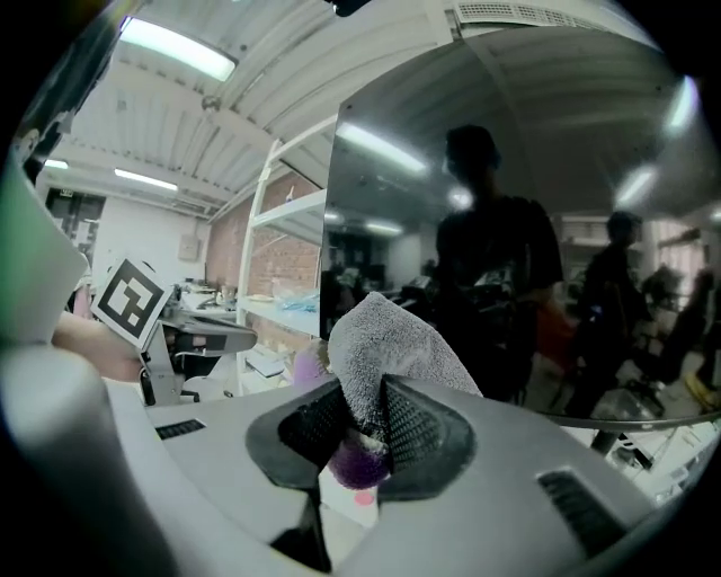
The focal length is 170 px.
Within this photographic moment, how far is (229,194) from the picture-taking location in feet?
9.600

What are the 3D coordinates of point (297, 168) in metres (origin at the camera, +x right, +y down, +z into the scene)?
(-0.444, -0.810, 0.957)

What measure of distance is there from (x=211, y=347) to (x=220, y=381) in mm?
2193

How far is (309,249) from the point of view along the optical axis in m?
1.531

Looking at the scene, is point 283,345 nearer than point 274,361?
No

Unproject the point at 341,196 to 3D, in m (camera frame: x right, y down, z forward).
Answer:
(-0.050, -0.210, 0.356)

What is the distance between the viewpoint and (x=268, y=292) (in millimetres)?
1802

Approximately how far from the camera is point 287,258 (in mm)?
1678

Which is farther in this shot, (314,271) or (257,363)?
(314,271)

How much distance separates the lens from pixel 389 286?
28.7cm

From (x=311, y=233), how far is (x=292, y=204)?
0.375m

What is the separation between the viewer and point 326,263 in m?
0.392

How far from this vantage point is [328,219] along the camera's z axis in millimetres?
387

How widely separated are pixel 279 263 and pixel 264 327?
80.4cm

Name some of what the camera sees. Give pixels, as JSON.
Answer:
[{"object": "cloth", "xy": [389, 344]}, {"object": "TV screen", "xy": [507, 225]}]

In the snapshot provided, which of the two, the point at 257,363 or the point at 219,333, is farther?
the point at 257,363

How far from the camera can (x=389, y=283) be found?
0.941ft

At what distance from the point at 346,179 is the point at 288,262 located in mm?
1510
